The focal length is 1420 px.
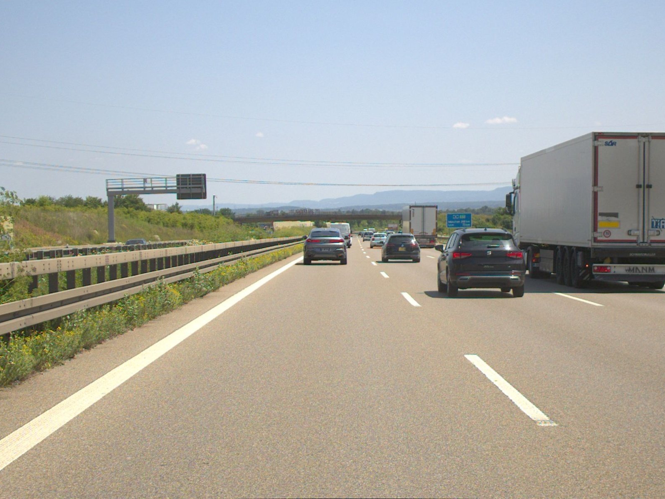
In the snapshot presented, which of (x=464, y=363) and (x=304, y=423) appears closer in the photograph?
(x=304, y=423)

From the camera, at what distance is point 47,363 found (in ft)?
48.4

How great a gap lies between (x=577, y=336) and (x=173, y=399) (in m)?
9.08

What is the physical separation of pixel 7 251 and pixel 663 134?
70.8 ft

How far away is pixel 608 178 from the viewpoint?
115 feet

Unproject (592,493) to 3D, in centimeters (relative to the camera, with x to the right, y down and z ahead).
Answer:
(153, 142, 833)

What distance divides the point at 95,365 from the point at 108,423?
192 inches

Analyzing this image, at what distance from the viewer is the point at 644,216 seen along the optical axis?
112ft

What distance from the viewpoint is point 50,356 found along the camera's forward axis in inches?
606

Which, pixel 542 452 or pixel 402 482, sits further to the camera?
pixel 542 452

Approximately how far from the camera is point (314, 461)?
9644mm

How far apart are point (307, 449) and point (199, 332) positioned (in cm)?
1127

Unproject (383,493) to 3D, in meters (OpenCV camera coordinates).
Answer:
(0.30, 1.42, 8.34)

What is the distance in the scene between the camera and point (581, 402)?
12.7m

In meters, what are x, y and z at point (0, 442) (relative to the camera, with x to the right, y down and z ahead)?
(-2.40, 1.38, 10.30)

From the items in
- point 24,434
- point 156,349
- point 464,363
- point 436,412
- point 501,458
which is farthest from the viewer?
point 156,349

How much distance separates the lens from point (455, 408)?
1229cm

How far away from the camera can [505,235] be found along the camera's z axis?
31147mm

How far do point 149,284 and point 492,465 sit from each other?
16497 millimetres

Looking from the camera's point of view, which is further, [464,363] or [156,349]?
[156,349]

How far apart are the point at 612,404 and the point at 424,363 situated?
4.11 m

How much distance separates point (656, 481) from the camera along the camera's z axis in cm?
883

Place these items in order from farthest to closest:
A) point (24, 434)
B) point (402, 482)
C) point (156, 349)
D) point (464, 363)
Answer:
point (156, 349), point (464, 363), point (24, 434), point (402, 482)
